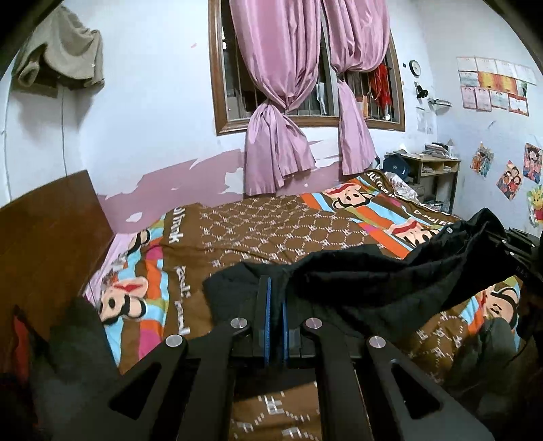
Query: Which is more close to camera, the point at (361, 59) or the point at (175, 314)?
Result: point at (175, 314)
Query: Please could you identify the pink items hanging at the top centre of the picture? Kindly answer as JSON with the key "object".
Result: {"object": "curtains"}
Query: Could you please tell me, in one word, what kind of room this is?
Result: Bedroom
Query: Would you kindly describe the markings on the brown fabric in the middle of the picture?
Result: The brown fabric has rows of small, pale, curved markings.
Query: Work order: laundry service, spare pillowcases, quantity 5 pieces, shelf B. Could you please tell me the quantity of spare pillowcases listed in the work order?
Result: The work order lists 5 pieces.
